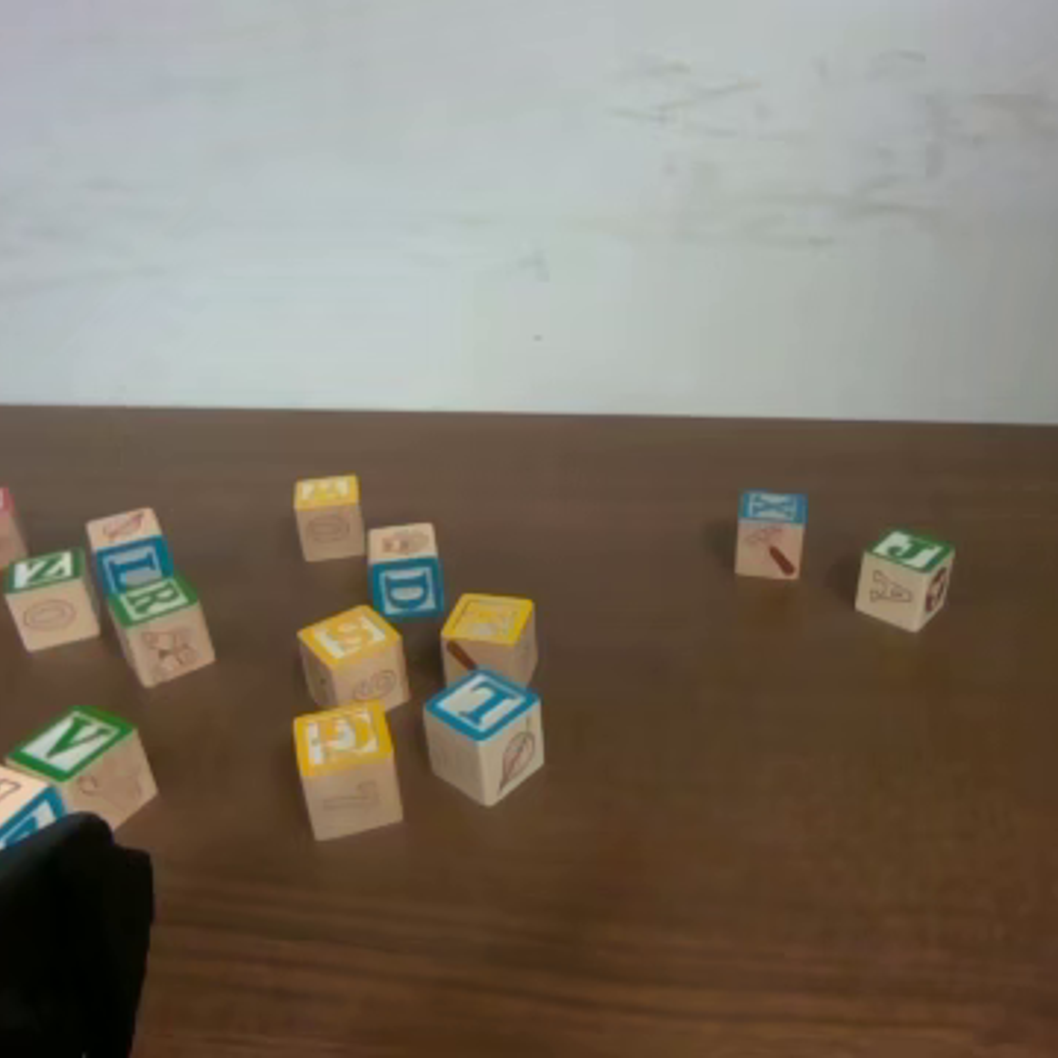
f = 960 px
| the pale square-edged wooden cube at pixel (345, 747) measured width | 30 mm. |
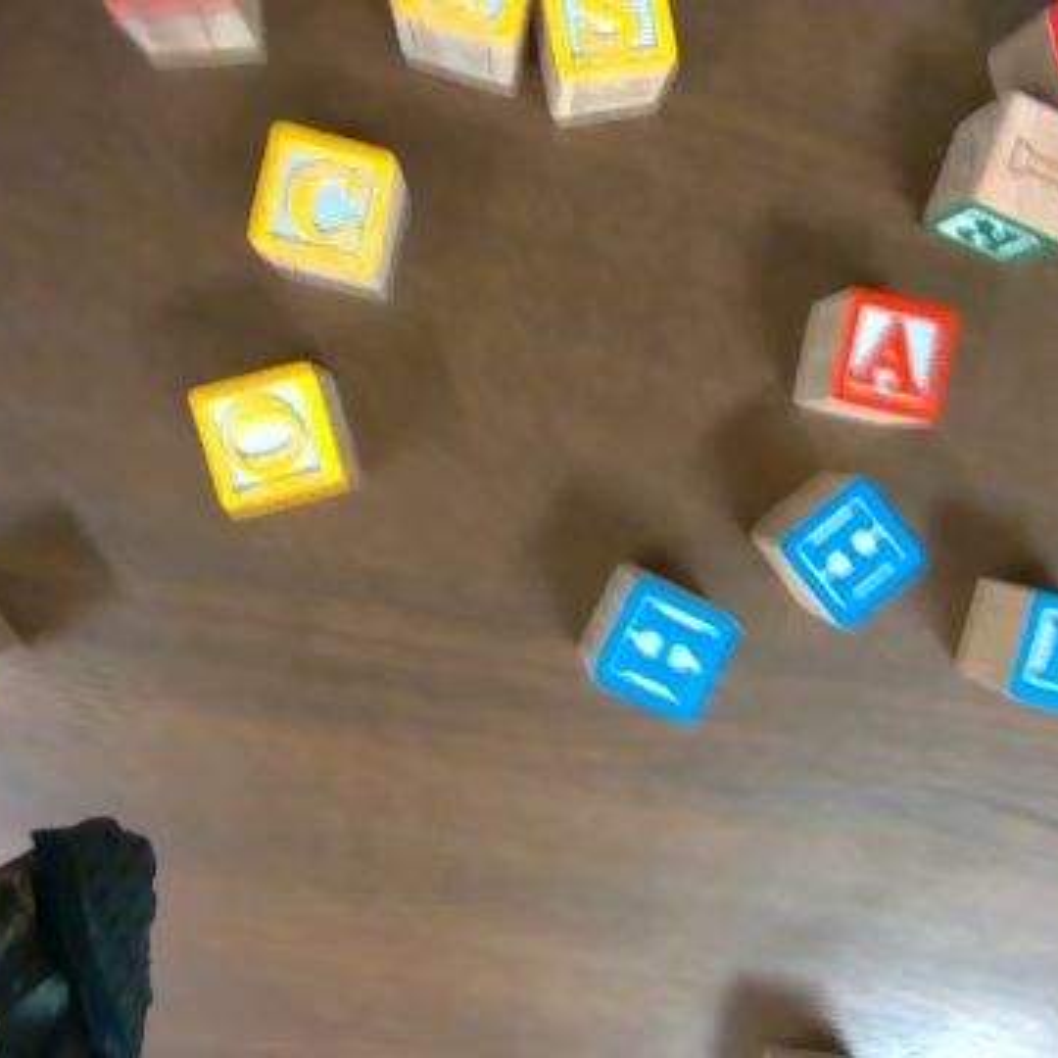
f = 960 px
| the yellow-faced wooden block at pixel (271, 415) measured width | 33 mm. |
